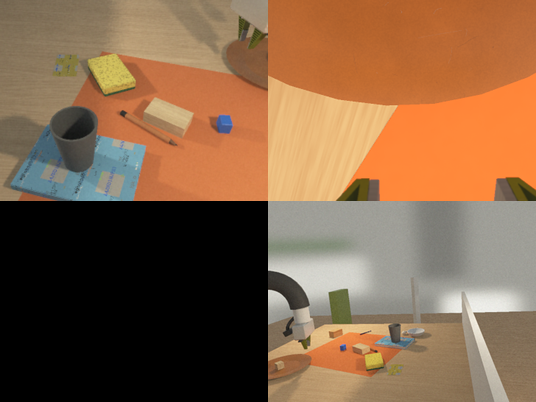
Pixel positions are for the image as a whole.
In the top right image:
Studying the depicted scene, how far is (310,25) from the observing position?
0.463ft

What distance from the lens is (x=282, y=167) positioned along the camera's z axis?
17.9 centimetres

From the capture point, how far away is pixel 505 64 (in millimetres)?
148

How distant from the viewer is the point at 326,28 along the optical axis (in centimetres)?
14.2

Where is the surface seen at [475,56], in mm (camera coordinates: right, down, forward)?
(31, -19, 148)

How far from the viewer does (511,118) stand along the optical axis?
0.174 meters

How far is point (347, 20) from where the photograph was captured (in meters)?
0.142

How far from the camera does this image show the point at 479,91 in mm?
151

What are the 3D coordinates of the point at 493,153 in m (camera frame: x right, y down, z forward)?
(0.048, 0.027, 0.181)

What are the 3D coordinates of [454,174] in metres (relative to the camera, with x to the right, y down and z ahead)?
(0.028, 0.039, 0.185)

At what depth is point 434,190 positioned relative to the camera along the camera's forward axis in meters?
0.189

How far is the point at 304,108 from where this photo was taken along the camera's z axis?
0.167 m
